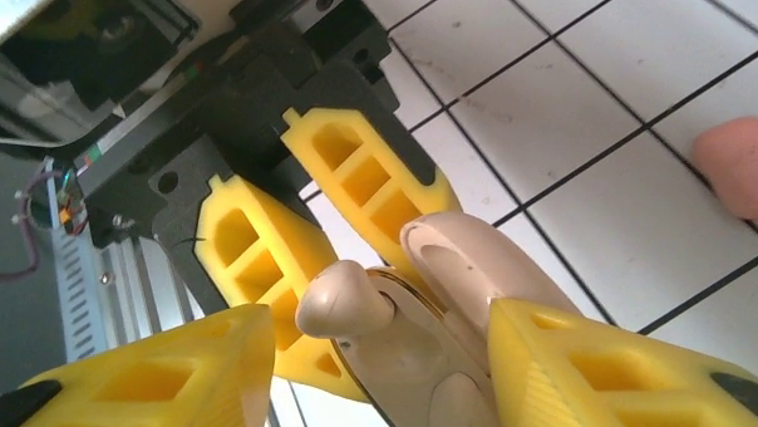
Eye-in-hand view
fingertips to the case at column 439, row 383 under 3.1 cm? yes
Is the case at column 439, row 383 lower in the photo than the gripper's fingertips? yes
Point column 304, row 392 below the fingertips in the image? yes
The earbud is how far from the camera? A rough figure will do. 9 cm
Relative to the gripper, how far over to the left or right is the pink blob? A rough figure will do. right by 21 cm
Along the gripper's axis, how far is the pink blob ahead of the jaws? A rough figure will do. 18 cm
